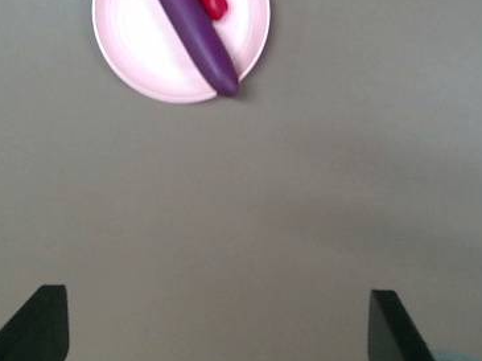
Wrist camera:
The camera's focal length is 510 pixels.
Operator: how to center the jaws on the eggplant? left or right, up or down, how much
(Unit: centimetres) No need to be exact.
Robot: 6 centimeters to the left and 16 centimeters up.
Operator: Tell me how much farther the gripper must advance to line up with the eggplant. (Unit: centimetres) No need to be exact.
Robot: Looks like 39 centimeters.
